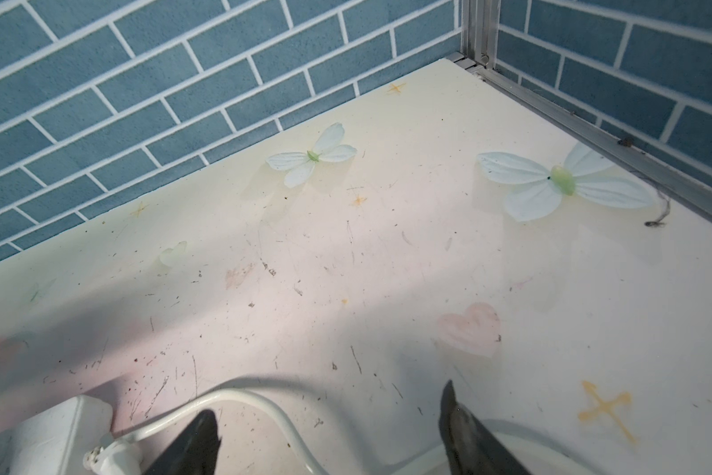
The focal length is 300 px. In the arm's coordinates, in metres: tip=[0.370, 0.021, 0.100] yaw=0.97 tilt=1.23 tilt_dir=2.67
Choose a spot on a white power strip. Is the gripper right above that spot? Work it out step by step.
White power strip: pixel (30, 458)
Where the gripper would land: (383, 470)
Gap right in the image ≈ -0.217 m
Gap up in the image ≈ 0.007 m
Image right, in the arm's axes = (cos(yaw), sin(yaw)) = (cos(0.97), sin(0.97)) = (0.565, 0.825)
Image up, in the arm's axes = (-sin(yaw), cos(yaw)) = (-0.825, 0.565)
Move = gap right * image right + gap up * image up = -0.217 * (0.565, 0.825) + 0.007 * (-0.825, 0.565) = (-0.128, -0.175) m
New position = tip + move = (0.370, 0.021) + (-0.128, -0.175) = (0.242, -0.154) m
Distance to move = sqrt((-0.128)^2 + (-0.175)^2) = 0.217 m
Lined up (within 0.02 m)? 0.217 >= 0.02, so no
